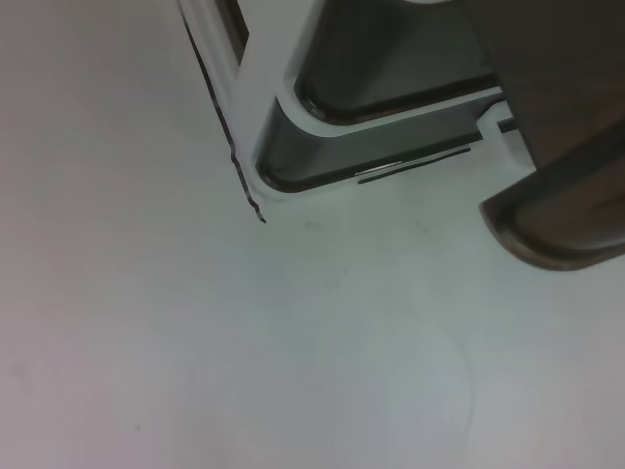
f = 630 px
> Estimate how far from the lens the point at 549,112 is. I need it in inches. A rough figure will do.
~6 in
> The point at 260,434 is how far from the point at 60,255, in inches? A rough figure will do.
~5 in
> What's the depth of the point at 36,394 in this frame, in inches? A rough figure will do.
~12 in
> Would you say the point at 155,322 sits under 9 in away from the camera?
no
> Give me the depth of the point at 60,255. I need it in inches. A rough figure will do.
~12 in
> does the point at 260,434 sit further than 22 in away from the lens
no
